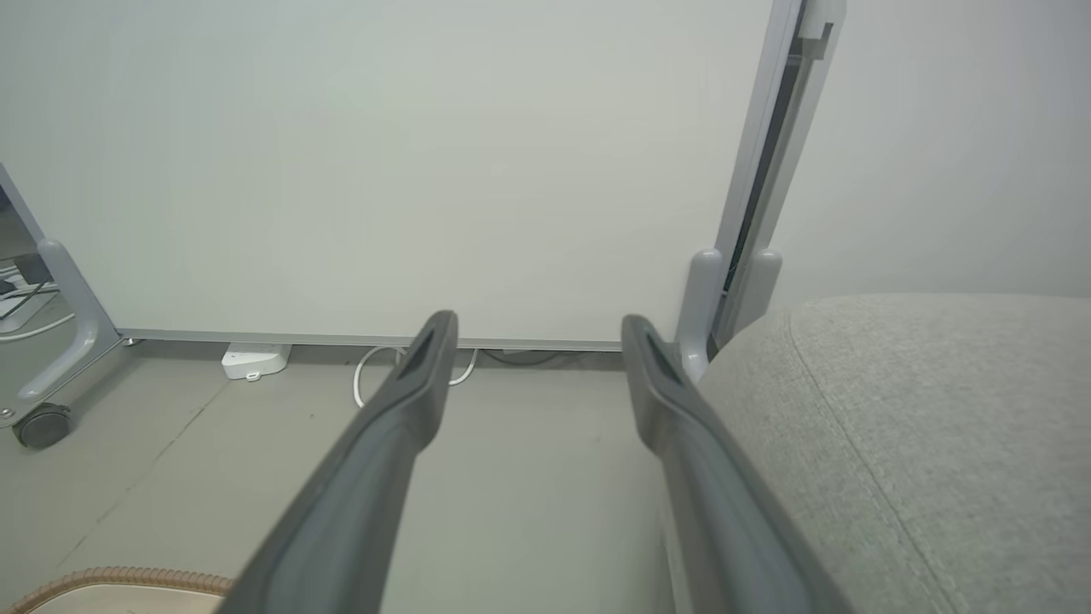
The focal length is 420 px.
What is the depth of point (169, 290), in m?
0.623
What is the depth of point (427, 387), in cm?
8.2
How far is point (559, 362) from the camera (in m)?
0.731
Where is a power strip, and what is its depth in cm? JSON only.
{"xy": [252, 358], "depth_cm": 68.8}
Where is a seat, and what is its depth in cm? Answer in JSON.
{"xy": [920, 409], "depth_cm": 18.7}
